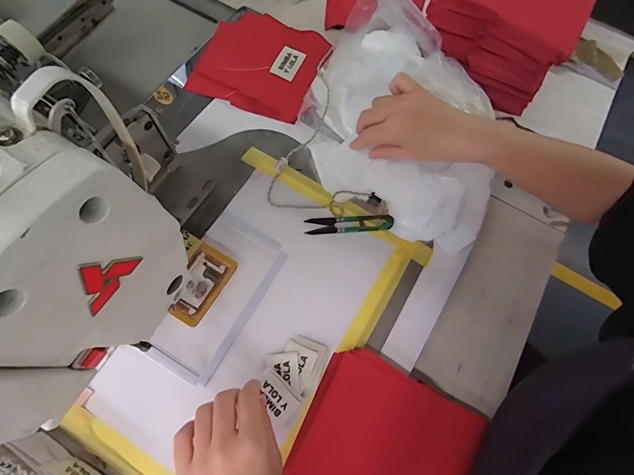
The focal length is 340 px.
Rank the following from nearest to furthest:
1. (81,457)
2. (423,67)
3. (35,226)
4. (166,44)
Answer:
(35,226), (81,457), (423,67), (166,44)

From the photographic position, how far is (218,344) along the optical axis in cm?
37.2

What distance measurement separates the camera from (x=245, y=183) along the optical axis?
17.00 inches

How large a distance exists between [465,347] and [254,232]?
0.910 feet

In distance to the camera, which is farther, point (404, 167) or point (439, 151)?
point (404, 167)

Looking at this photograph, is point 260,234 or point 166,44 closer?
point 260,234

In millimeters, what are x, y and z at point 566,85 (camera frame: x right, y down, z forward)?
(404, -247, 557)

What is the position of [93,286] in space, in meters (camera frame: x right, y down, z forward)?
(-0.116, 0.025, 0.178)

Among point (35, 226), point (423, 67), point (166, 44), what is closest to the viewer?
point (35, 226)

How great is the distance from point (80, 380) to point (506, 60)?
0.563 m

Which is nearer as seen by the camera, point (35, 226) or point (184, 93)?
point (35, 226)

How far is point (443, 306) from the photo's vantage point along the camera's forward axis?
0.397 metres

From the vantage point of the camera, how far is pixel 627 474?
0.223 metres

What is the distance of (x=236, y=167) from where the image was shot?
1.420 ft

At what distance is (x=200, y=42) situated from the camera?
0.514 meters

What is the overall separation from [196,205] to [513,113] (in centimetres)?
45.5

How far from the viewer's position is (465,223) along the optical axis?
42.1 cm

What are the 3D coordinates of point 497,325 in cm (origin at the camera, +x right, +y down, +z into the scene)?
(20.9, 10.2, 39.7)

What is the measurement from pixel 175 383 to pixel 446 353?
294 millimetres

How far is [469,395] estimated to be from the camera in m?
0.379

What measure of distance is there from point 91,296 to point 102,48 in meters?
0.466

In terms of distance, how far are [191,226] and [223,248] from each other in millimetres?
47

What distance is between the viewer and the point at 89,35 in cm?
47.6
